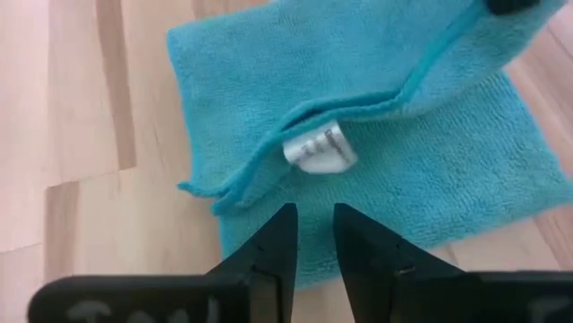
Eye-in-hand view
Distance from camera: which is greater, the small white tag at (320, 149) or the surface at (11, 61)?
The surface at (11, 61) is further away.
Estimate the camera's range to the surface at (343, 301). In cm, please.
Roughly 12.3 cm.
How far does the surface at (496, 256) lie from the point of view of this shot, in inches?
Somewhere near 5.1 in.
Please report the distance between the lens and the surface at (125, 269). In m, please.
0.127 m or so.
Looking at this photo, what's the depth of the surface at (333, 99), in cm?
About 13.4 cm.
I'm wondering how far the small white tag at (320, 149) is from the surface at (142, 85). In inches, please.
Close to 4.3 in.
